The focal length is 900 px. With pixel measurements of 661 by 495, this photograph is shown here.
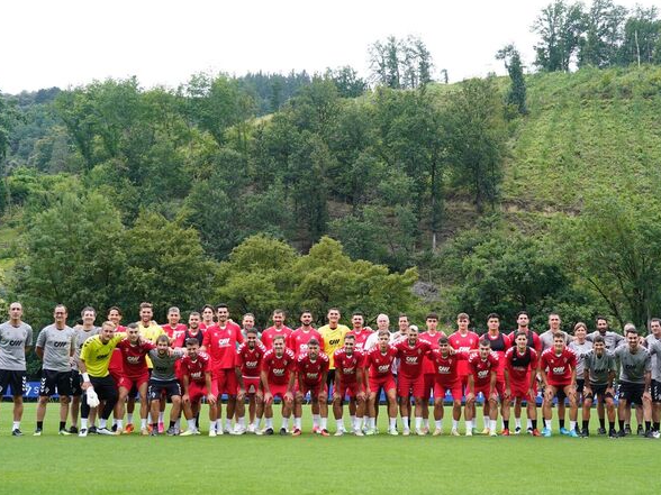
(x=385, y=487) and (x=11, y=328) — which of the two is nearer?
(x=385, y=487)

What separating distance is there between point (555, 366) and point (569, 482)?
26.7ft

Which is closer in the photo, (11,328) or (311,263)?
(11,328)

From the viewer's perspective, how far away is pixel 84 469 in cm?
1088

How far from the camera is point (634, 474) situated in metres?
10.8

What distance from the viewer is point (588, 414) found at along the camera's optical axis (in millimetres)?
17760

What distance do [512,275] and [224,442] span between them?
43.3 metres

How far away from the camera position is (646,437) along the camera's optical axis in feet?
57.8

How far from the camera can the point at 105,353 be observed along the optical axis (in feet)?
57.1

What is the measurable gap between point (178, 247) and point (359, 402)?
43.9 meters

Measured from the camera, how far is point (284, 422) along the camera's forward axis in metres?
18.3

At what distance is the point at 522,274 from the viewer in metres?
56.6

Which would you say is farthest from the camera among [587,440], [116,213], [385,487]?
[116,213]

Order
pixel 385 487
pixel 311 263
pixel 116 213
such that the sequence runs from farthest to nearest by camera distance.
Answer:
1. pixel 116 213
2. pixel 311 263
3. pixel 385 487

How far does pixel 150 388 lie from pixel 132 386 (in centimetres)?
49

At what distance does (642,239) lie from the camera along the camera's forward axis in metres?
59.9

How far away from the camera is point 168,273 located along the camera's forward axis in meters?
59.2

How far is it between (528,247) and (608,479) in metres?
49.8

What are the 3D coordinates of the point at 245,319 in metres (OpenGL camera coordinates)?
(-1.74, -1.48, -18.54)

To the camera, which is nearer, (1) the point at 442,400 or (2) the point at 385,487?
(2) the point at 385,487

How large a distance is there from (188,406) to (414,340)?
15.4 ft

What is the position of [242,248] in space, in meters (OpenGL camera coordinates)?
(-5.88, -0.08, -60.40)

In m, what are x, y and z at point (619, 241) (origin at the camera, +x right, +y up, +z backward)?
(19.66, 0.38, -60.67)
